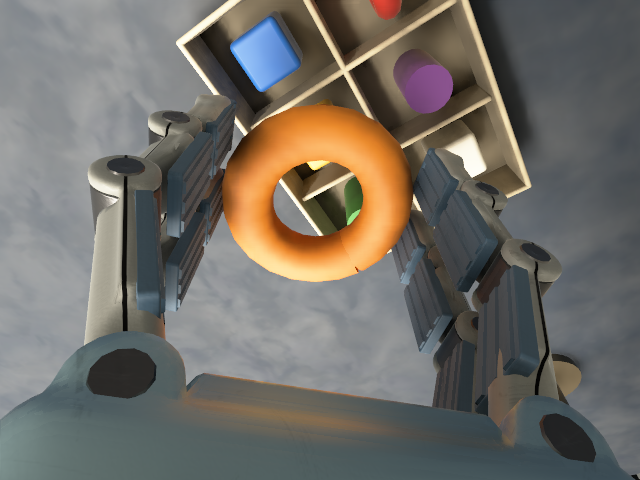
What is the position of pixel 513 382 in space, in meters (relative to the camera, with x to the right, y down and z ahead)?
(0.035, 0.026, 0.073)

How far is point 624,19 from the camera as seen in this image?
203mm

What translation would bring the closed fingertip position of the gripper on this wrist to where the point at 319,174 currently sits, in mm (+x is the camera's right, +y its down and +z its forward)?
(-1, -25, 97)

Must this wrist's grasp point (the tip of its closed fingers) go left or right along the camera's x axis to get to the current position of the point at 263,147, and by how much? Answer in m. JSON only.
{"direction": "left", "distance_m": 0.020}

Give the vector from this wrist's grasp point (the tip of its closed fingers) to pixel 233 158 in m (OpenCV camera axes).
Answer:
(-0.032, -0.014, -0.005)

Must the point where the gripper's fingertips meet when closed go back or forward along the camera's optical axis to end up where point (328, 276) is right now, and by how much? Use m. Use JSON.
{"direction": "forward", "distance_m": 0.019}

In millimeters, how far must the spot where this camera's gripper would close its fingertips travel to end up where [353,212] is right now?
76

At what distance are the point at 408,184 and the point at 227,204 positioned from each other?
68 mm

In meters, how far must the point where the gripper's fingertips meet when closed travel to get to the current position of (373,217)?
0.023

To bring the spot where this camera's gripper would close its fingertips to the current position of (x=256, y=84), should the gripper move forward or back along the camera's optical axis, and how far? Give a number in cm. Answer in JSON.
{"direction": "forward", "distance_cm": 4.7}

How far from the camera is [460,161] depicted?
0.147 meters

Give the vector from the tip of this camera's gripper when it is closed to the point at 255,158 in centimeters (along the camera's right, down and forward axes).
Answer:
(-2.3, -1.3, -1.0)

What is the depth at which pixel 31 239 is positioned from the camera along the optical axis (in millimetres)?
284

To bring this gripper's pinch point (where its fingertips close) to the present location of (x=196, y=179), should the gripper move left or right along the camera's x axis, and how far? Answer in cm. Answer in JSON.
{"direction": "left", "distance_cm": 3.4}

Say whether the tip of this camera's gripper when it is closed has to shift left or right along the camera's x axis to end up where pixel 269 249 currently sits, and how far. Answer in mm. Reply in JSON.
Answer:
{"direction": "left", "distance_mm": 20}

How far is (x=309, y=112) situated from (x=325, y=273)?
0.214 feet

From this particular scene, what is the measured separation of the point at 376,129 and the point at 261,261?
6.8 cm

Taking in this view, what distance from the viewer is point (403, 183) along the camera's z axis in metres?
0.147

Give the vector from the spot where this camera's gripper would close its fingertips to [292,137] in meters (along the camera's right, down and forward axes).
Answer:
(-0.010, -0.020, -0.014)

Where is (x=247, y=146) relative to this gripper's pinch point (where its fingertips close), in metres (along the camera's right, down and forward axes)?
(-0.026, -0.018, -0.010)
